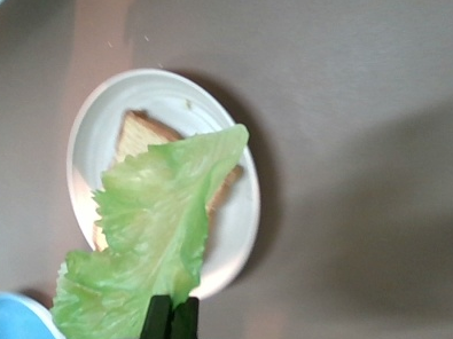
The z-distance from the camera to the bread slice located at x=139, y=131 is 14.7 inches.
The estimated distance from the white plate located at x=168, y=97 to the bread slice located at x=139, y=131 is 1.4 inches.
